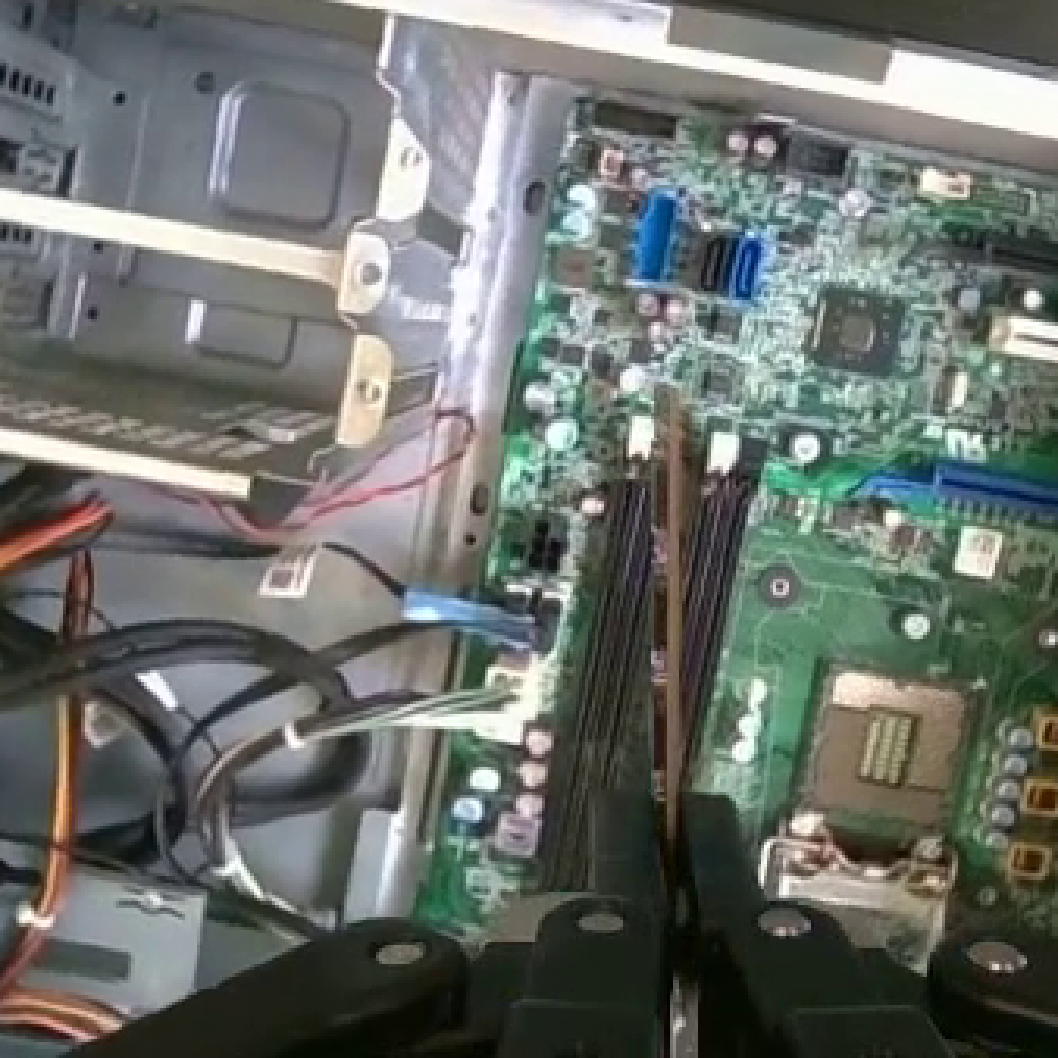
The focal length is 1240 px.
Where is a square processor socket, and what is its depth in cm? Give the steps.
Location: (890, 734)
Edge pixels: (813, 737), (955, 763)
Span in the image = √((955 - 813)² + (763 - 737)²) = 144 px
Actual span ≈ 4.0 cm
Depth = focal length · actual span / span in the image = 1240 · 4.0 / 144 = 34.4 cm
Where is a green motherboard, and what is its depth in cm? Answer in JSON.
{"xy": [1056, 452], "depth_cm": 33.5}
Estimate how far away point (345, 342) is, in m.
0.347
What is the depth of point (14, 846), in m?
0.303
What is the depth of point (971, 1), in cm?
17.1
